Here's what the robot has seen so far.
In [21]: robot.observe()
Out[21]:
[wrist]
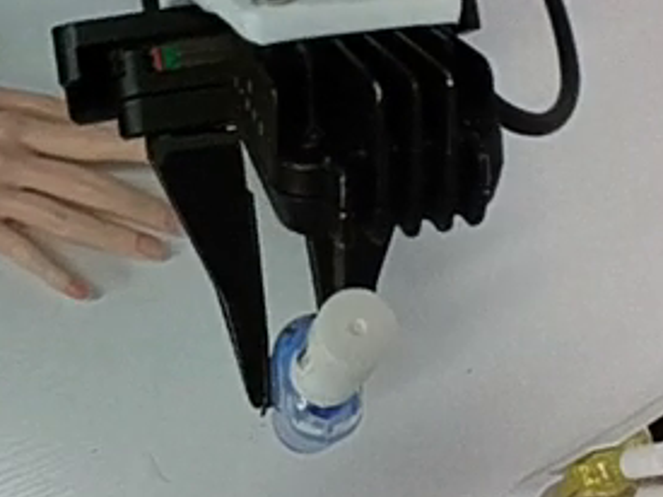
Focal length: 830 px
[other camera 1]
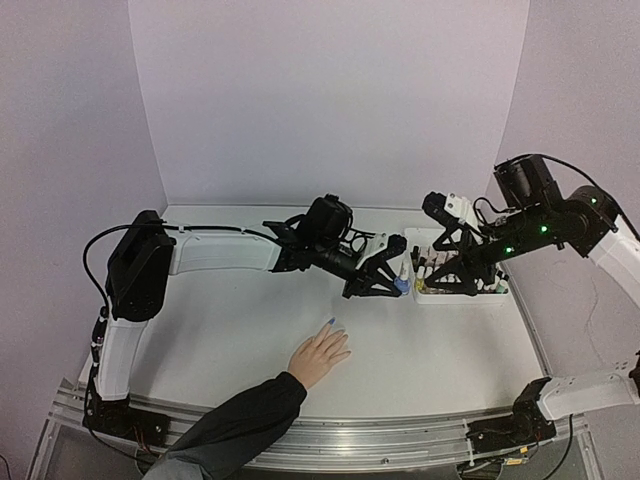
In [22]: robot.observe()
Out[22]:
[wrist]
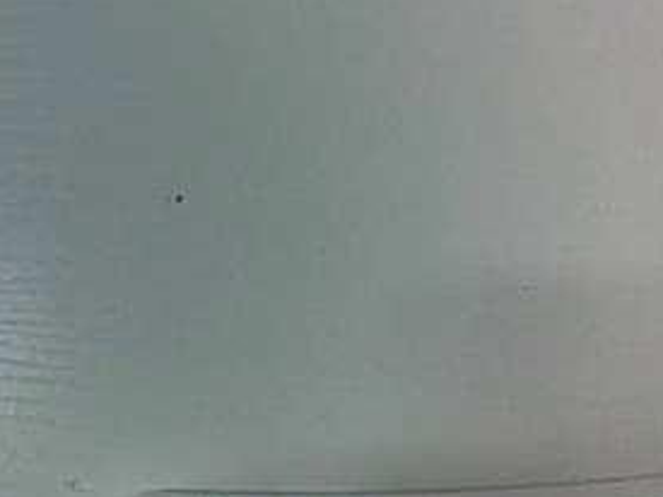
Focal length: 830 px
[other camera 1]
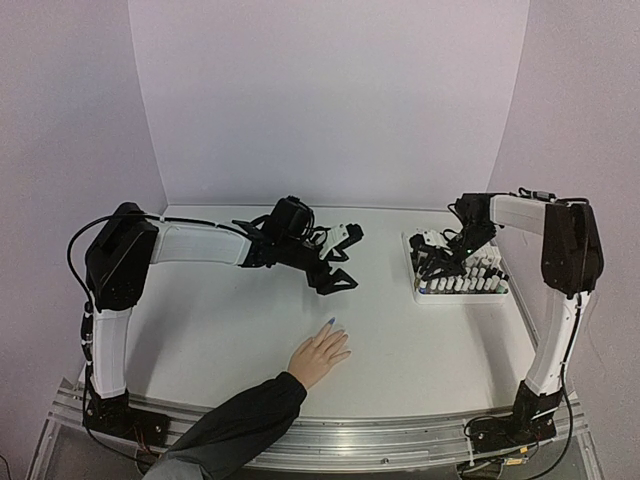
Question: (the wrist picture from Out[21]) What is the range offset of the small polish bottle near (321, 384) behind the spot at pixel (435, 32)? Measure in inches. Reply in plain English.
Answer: Measured from the camera, the small polish bottle near (321, 384) sits behind the spot at pixel (435, 32) by 2.1 inches.

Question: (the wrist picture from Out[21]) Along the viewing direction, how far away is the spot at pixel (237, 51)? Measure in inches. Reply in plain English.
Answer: The spot at pixel (237, 51) has a depth from the camera of 5.3 inches.

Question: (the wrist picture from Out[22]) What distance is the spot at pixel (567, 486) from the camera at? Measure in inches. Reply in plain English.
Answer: The distance between the camera and the spot at pixel (567, 486) comes out to 7.4 inches.

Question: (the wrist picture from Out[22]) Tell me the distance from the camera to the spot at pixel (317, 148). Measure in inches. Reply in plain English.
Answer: The z-distance from the camera to the spot at pixel (317, 148) is 7.5 inches.

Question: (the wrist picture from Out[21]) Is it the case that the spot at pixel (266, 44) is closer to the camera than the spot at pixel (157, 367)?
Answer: yes

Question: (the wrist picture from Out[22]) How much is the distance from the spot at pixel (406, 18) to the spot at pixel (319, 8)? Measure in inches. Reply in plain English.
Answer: The straight-line distance between the spot at pixel (406, 18) and the spot at pixel (319, 8) is 0.9 inches.

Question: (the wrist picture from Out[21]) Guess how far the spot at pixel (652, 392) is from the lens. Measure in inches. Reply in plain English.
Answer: The depth at the spot at pixel (652, 392) is 17.5 inches.

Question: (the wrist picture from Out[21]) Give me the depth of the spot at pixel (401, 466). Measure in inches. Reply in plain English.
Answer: Measured from the camera, the spot at pixel (401, 466) is 15.8 inches away.

